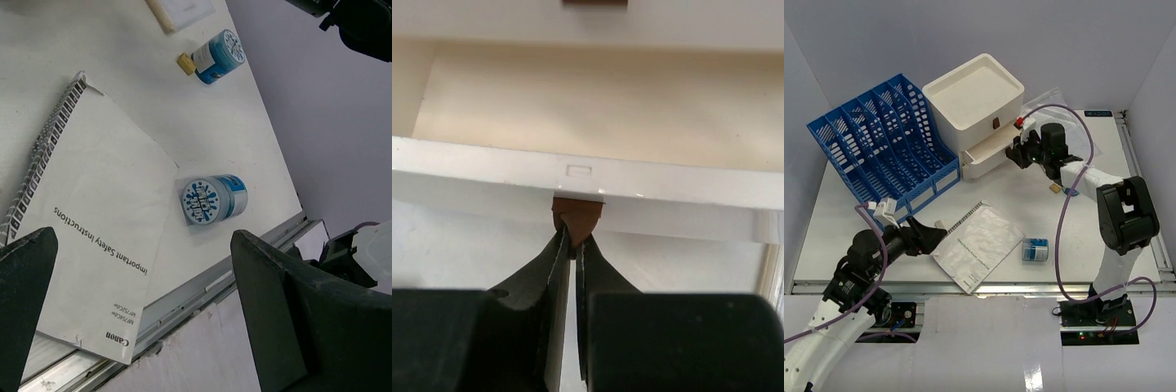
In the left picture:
How much lateral travel brings the tool tip in line with the booklet at pixel (103,221)?
Left by 48 millimetres.
From the camera, how far is the booklet at pixel (103,221)?
331 millimetres.
